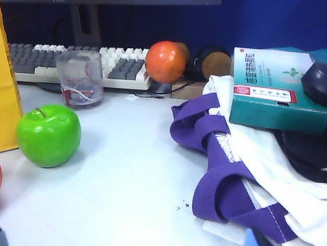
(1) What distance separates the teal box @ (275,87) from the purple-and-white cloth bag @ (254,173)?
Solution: 12.2 centimetres
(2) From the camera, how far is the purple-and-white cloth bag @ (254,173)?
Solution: 31.3 centimetres
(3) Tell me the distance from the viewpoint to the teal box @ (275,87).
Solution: 37.9 centimetres
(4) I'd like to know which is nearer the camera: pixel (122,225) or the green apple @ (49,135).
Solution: pixel (122,225)
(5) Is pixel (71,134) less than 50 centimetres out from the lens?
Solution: yes
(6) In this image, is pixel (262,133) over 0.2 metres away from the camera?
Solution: yes
